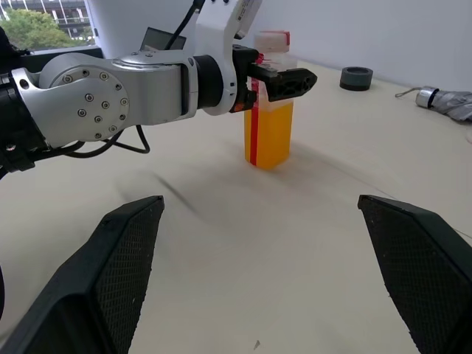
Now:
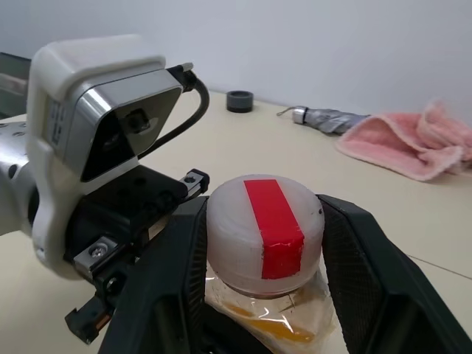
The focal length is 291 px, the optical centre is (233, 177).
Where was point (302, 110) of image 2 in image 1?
[429, 92]
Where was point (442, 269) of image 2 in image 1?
out of view
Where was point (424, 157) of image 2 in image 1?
out of view
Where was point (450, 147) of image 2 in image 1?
out of view
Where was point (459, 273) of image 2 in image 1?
out of view
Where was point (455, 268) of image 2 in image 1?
out of view
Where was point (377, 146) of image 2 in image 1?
out of view
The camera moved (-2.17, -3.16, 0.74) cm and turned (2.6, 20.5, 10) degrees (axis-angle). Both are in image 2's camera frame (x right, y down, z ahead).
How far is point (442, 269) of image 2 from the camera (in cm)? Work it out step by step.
In image 1: out of view, so can't triangulate
Estimated depth ≈ 29.8 cm
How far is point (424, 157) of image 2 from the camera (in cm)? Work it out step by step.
In image 1: out of view, so can't triangulate
Estimated depth ≈ 47.1 cm
